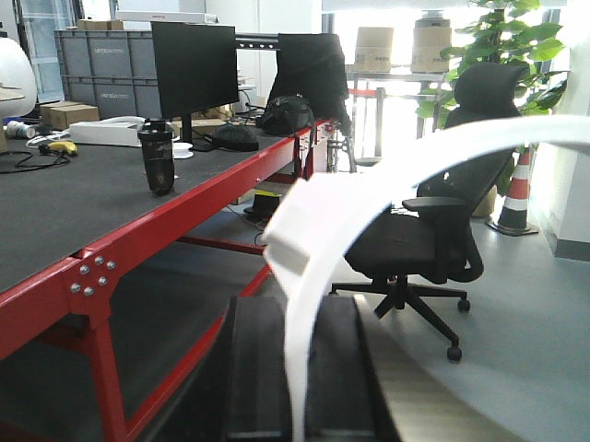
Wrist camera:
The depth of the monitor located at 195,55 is 163 centimetres.
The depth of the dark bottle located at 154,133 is 117 centimetres.
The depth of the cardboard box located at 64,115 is 201 centimetres.
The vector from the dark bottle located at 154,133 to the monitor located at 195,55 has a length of 58 centimetres.
